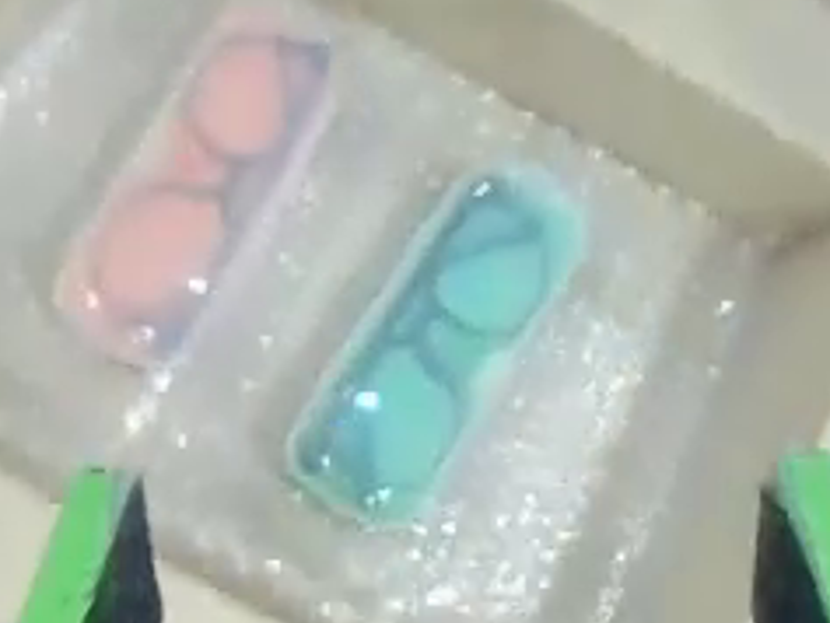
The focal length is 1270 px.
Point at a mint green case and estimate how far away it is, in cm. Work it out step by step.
Pixel: (492, 260)
Edges: (333, 509), (544, 175)
Apparent size = √((544 - 333)² + (509 - 175)²) = 395 px
True size ≈ 16.3 cm
Depth = focal length × true size / apparent size = 1270 × 16.3 / 395 = 52.4 cm
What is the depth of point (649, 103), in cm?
50.7
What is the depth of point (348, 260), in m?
0.533
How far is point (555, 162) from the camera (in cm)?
54.6
